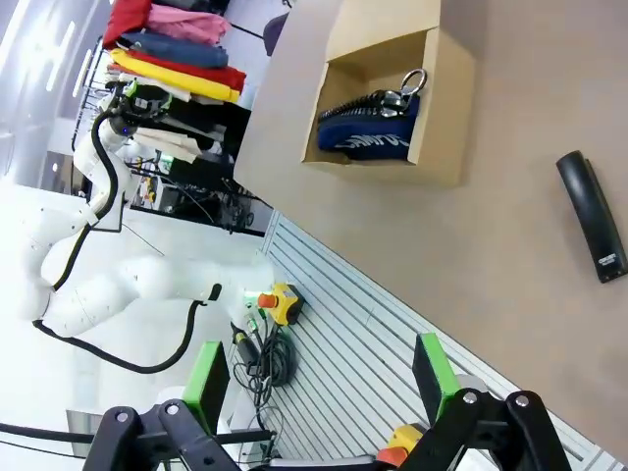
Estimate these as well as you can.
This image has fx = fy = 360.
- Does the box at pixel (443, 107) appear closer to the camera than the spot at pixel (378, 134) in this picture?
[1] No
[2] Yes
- [2] Yes
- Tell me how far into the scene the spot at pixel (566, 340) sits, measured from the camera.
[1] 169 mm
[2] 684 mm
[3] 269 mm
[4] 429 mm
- [3] 269 mm
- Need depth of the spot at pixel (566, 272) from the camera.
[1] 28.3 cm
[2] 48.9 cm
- [1] 28.3 cm
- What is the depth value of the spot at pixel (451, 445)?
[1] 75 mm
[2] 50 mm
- [1] 75 mm
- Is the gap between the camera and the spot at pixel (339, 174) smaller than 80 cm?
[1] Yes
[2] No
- [1] Yes
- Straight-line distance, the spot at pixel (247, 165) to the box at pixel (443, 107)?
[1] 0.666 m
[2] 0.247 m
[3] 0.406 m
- [1] 0.666 m
